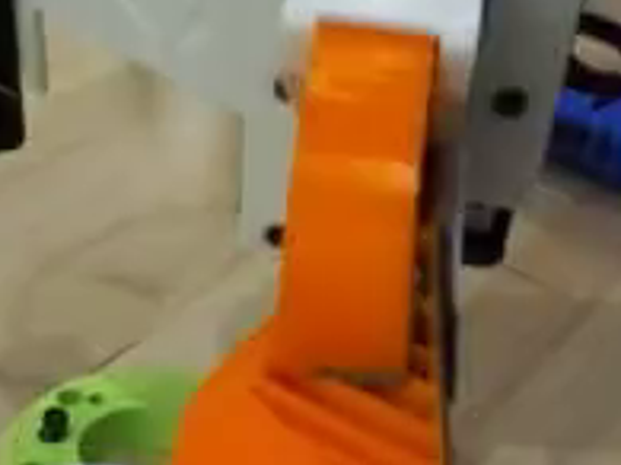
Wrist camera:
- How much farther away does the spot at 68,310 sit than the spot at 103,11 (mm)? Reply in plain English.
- Approximately 181 millimetres.
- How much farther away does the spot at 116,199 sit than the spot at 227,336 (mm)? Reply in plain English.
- Approximately 89 millimetres.
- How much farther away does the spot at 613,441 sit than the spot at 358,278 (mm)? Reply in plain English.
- Approximately 262 millimetres.
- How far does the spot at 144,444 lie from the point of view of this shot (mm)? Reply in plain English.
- 406 millimetres or so.
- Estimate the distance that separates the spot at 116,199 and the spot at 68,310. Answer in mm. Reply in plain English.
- Around 92 millimetres, point to point.
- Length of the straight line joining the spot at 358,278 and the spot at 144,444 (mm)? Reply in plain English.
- My estimate is 261 millimetres.
